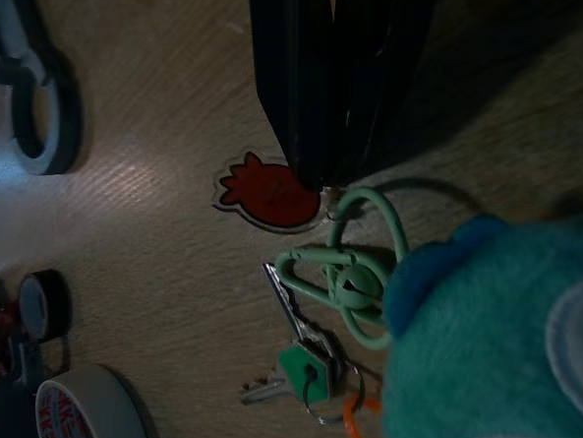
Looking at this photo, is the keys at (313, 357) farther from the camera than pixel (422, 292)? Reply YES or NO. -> YES.
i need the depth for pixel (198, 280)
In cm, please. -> 16.5
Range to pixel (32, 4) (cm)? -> 21.1
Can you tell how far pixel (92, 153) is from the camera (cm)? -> 20.1
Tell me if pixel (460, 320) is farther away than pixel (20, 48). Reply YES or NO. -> NO.
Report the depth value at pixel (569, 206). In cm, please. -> 8.6
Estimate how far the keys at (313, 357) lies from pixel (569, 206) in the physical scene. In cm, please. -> 8.3
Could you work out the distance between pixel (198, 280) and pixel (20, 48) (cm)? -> 16.3
